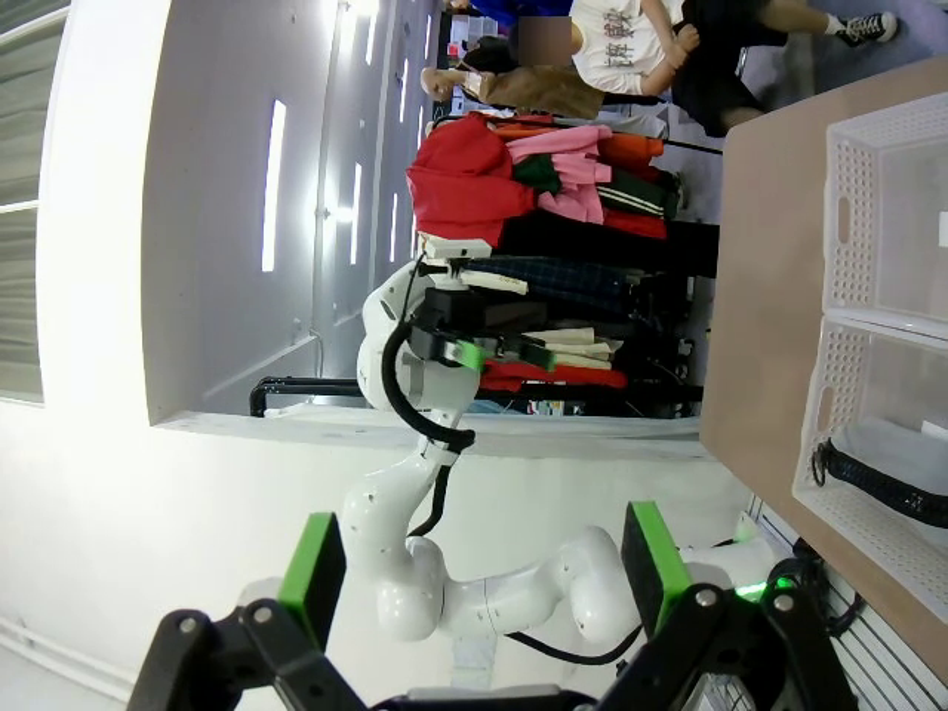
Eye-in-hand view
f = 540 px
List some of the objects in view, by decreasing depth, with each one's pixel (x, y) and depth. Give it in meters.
- black garment: [557, 310], 1.925 m
- dark plaid garment: [603, 288], 1.875 m
- black garment: [692, 249], 1.870 m
- red garment: [642, 225], 1.792 m
- red garment: [462, 185], 1.760 m
- pink garment: [573, 151], 1.711 m
- black garment: [707, 86], 1.633 m
- white plastic basket: [862, 371], 0.502 m
- white plastic basket: [886, 212], 0.456 m
- black strap: [911, 501], 0.327 m

